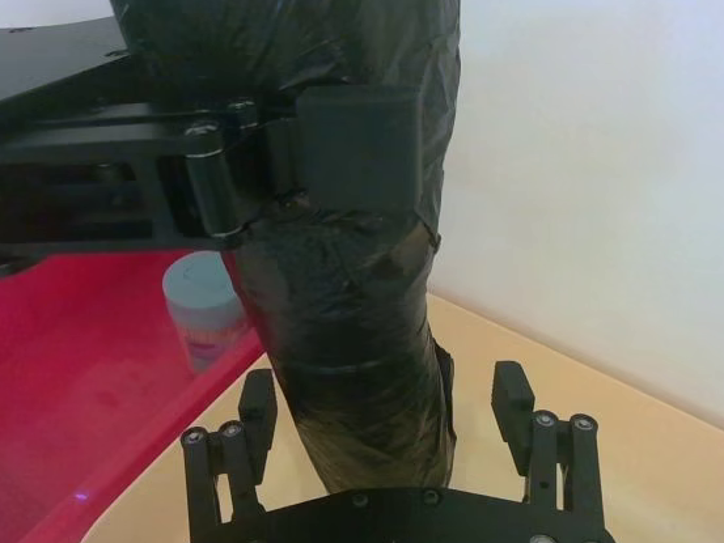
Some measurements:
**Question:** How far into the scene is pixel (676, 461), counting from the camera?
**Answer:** Maybe 27.2 centimetres.

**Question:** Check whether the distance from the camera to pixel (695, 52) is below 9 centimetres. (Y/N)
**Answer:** N.

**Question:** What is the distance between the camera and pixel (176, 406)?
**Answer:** About 25.8 centimetres.

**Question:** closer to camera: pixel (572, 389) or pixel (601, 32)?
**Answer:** Pixel (601, 32) is nearer.

